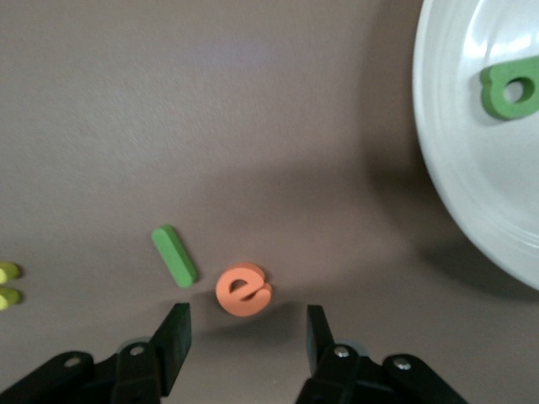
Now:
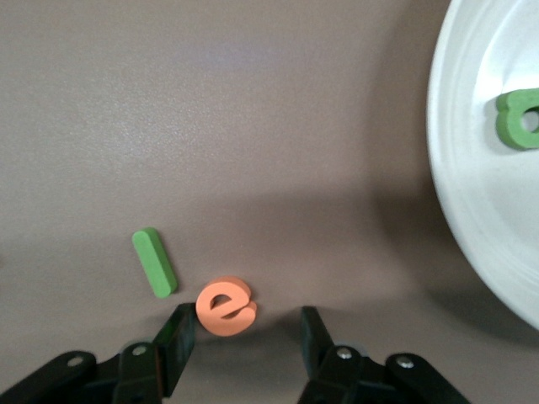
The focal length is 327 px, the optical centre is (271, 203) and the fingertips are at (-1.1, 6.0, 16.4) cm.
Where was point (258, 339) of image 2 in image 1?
[274, 317]
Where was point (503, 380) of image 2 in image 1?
[502, 332]
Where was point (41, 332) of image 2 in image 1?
[79, 327]
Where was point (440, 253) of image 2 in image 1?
[432, 216]
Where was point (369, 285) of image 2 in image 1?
[370, 257]
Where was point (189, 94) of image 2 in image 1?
[189, 97]
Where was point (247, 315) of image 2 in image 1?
[263, 296]
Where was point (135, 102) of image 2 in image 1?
[138, 108]
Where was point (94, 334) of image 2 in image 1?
[127, 325]
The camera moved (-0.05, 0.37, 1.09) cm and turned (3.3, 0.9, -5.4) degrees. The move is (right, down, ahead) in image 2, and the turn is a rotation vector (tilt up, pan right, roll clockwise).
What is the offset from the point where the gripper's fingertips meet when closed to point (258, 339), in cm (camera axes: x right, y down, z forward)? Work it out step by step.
Match in image 1: (274, 317)
Lens distortion: small
Without the rotation = (274, 317) rotated by (-3.3, -0.9, 5.4) degrees = (257, 338)
Parallax in x = 257 - 258 = -1 px, too small to triangulate
Depth ≈ 15.4 cm
Right of the camera = (x - centre x) · depth / focal length = (258 - 271) · 15.4 / 327 = -0.6 cm
Down from the camera = (y - centre y) · depth / focal length = (339 - 203) · 15.4 / 327 = 6.4 cm
From the fingertips = (right, down, depth) - fingertips = (-0.6, 6.4, 15.4) - (-1.1, 6.0, 16.4) = (0.5, 0.4, -1.0) cm
Between the fingers? yes
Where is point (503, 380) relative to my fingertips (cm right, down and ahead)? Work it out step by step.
Match in image 1: (502, 332)
Lens distortion: small
Without the rotation = (502, 332) rotated by (-3.3, -0.9, 5.4) degrees = (486, 374)
Parallax in x = 486 - 503 = -17 px
Pixels from centre = 486 - 271 = 215 px
Depth = (focal length · move right - pixels from centre · move ahead) / parallax = (327 · (-0.05) - 215 · 1.09) / (-17) = (-16.35 - 234.35) / (-17) = -250.7 / (-17) = 14.7 cm
Right of the camera = (x - centre x) · depth / focal length = (503 - 271) · 14.7 / 327 = 10.4 cm
Down from the camera = (y - centre y) · depth / focal length = (380 - 203) · 14.7 / 327 = 8.0 cm
From the fingertips = (right, down, depth) - fingertips = (10.4, 8.0, 14.7) - (-1.1, 6.0, 16.4) = (11.5, 2.0, -1.7) cm
Between the fingers? no
